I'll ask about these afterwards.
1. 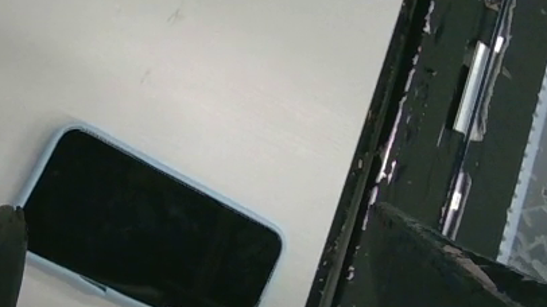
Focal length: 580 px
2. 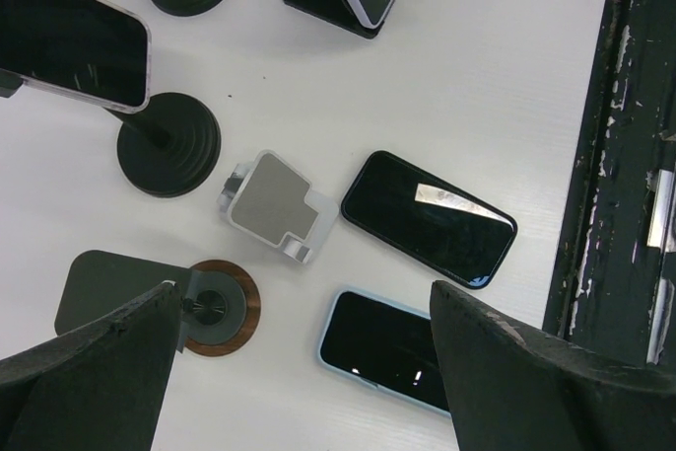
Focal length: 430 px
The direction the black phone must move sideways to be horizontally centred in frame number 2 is left.
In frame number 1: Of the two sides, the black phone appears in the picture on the left.
